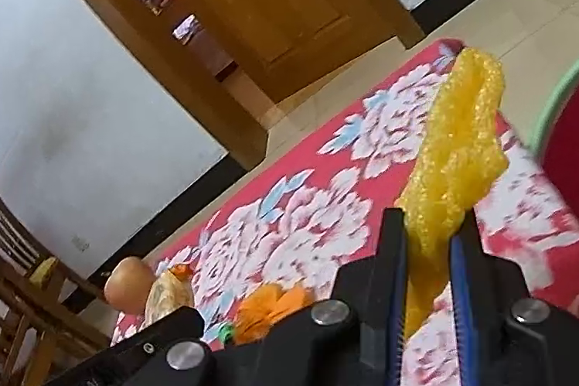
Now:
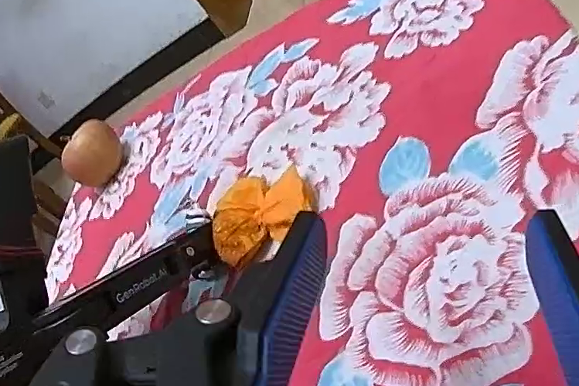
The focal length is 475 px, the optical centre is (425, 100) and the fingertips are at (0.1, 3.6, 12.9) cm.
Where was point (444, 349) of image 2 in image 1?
out of view
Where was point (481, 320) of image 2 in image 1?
[444, 377]
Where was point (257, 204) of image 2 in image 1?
[270, 308]
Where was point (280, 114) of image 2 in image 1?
[287, 236]
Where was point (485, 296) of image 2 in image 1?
[447, 358]
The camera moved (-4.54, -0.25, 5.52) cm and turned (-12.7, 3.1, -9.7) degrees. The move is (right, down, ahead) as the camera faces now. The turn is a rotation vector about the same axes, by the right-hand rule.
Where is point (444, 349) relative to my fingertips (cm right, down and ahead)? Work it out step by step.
Match in image 1: out of view, so can't triangulate
Depth by eye ≈ 18.1 cm
Right of the camera ≈ 0.8 cm
Down from the camera ≈ 10.5 cm
Offset = (right, down, depth) − fingertips = (0.8, 10.5, 18.1) − (0.1, 3.6, 12.9) = (0.7, 6.9, 5.2) cm
Between the fingers? no
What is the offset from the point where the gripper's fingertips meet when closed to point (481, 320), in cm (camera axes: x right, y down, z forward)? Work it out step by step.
Match in image 1: (444, 377)
Lens distortion: too large to triangulate
Depth by eye ≈ 18.4 cm
Right of the camera ≈ 2.4 cm
Down from the camera ≈ 9.3 cm
Offset = (right, down, depth) − fingertips = (2.4, 9.3, 18.4) − (0.1, 3.6, 12.9) = (2.3, 5.7, 5.5) cm
Between the fingers? no
